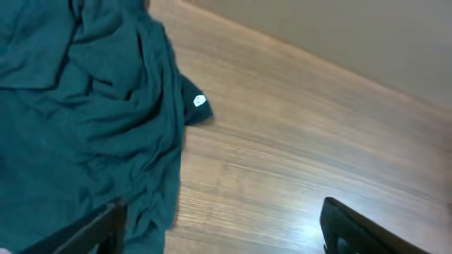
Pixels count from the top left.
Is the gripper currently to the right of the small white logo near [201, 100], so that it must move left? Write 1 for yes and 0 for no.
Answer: 1
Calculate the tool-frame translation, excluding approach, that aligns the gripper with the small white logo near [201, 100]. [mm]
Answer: 39 millimetres left; 50 millimetres down
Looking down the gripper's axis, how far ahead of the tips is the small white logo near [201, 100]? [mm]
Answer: 275 millimetres
